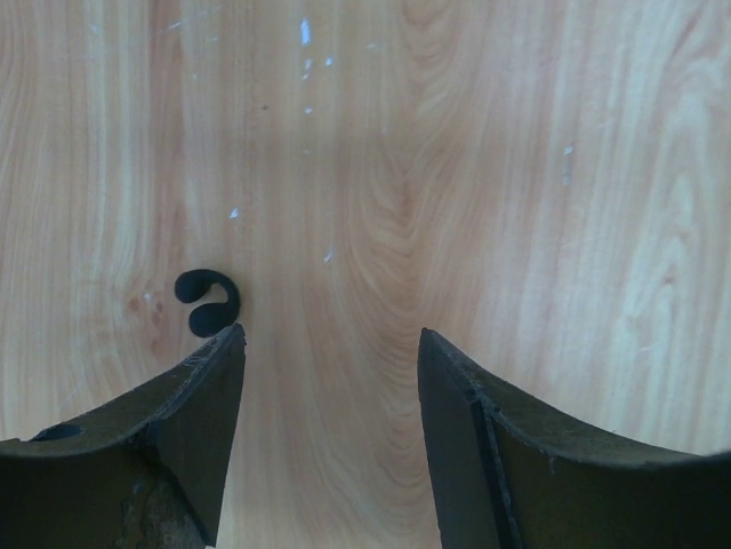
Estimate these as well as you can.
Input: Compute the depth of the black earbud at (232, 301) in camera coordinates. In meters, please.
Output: about 0.190 metres
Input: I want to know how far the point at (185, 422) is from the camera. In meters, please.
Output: about 0.085 metres
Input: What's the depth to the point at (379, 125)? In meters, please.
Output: about 0.177 metres
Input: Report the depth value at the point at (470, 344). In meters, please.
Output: about 0.185 metres
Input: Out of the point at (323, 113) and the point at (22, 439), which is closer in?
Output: the point at (323, 113)
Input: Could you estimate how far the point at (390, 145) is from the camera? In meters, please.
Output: about 0.178 metres
